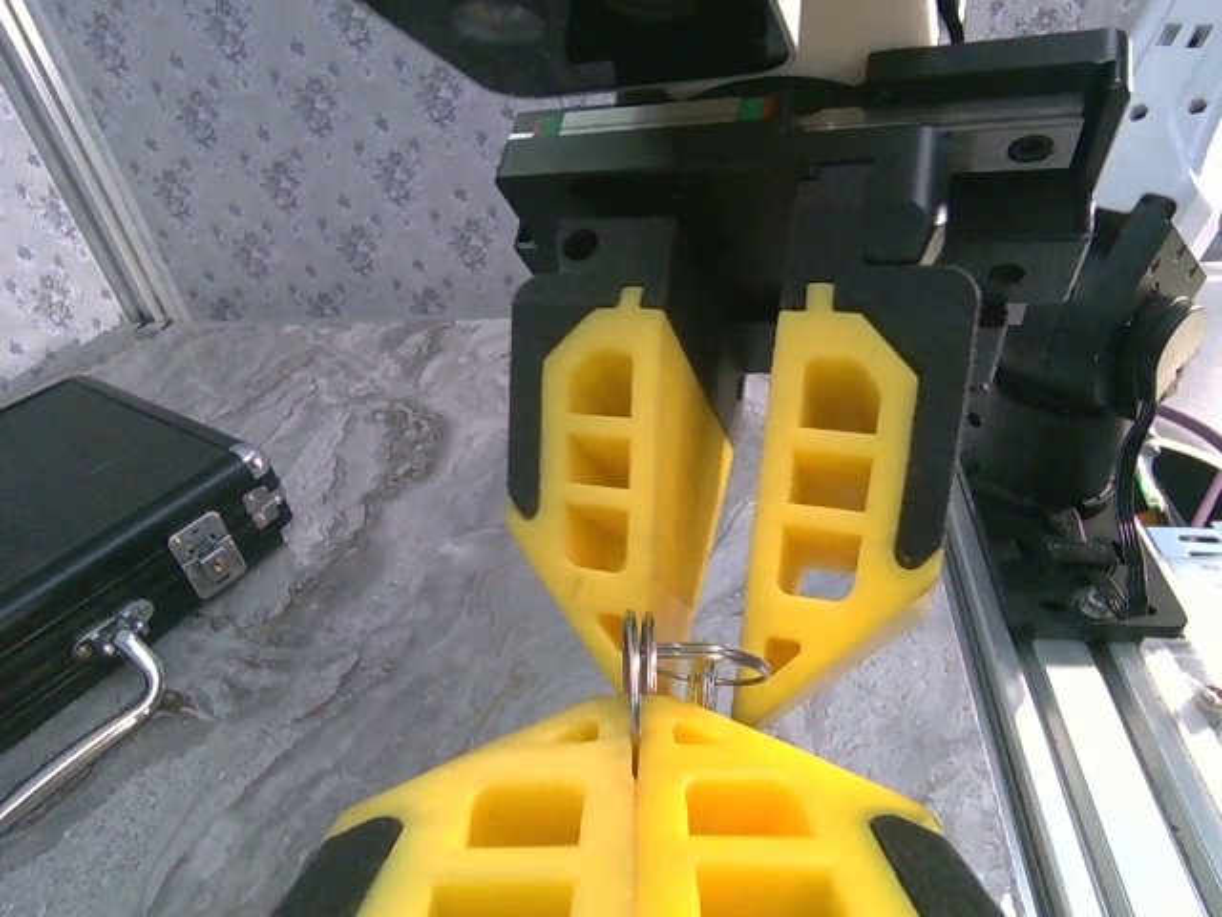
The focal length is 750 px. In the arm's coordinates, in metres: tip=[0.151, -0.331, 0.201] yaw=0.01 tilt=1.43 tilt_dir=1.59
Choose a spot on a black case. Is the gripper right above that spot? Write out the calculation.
Black case: pixel (107, 476)
Spot straight below the gripper: below the image
Error right in the image ≈ -0.278 m
Error up in the image ≈ 0.250 m
Image right, in the arm's axes = (cos(yaw), sin(yaw)) = (cos(0.01), sin(0.01)) = (1.000, 0.010)
Image up, in the arm's axes = (-sin(yaw), cos(yaw)) = (-0.010, 1.000)
Move = error right · image right + error up · image up = -0.278 · (1.000, 0.010) + 0.250 · (-0.010, 1.000) = (-0.281, 0.247) m
Goal = tip + move = (0.151, -0.331) + (-0.281, 0.247) = (-0.130, -0.084) m
Distance to move = √((-0.281)² + 0.247²) = 0.374 m
Lined up (within 0.02 m)? 0.374 ≥ 0.02, so no
